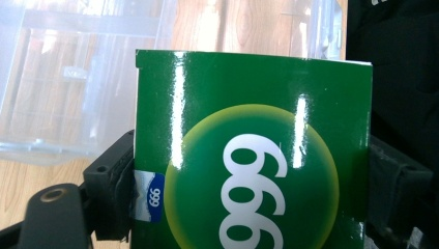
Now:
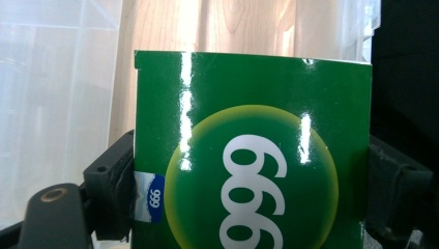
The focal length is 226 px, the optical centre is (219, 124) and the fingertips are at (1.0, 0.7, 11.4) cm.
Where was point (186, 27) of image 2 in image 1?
[208, 41]
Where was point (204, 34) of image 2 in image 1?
[221, 46]
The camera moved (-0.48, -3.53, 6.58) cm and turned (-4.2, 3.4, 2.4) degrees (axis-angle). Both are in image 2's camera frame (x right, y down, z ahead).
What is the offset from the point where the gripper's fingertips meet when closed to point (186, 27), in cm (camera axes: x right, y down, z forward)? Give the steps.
Match in image 1: (208, 41)
Lens distortion: small
Corrected for the turn = (208, 41) rotated by (4.2, -3.4, -2.4) degrees = (190, 22)
Shift in y = 22 - 27 = -5 px, too small to triangulate
Depth ~ 22.2 cm
Right of the camera = (x - centre x) * depth / focal length = (186 - 219) * 22.2 / 226 = -3.2 cm
Down from the camera = (y - centre y) * depth / focal length = (27 - 124) * 22.2 / 226 = -9.5 cm
Offset = (right, down, depth) - fingertips = (-3.2, -9.5, 22.2) - (1.0, 0.7, 11.4) = (-4.2, -10.2, 10.8) cm
Between the fingers? no
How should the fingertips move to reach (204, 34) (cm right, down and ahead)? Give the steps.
Match in image 1: (221, 46)
Lens distortion: small
Corrected for the turn = (221, 46) rotated by (4.2, -3.4, -2.4) degrees = (204, 27)
Shift in y = 27 - 34 = -7 px, too small to triangulate
Depth ~ 22.1 cm
Right of the camera = (x - centre x) * depth / focal length = (204 - 219) * 22.1 / 226 = -1.5 cm
Down from the camera = (y - centre y) * depth / focal length = (34 - 124) * 22.1 / 226 = -8.8 cm
Offset = (right, down, depth) - fingertips = (-1.5, -8.8, 22.1) - (1.0, 0.7, 11.4) = (-2.5, -9.5, 10.7) cm
Between the fingers? no
